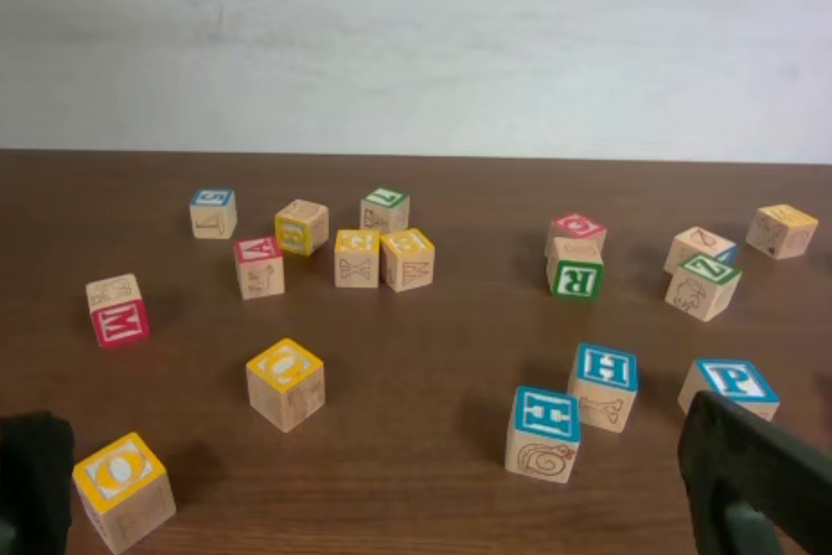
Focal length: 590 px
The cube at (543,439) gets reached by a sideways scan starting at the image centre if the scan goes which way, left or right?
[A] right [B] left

A

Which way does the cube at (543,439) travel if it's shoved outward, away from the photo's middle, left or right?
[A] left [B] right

B

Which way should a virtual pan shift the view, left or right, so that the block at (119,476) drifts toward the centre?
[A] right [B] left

B

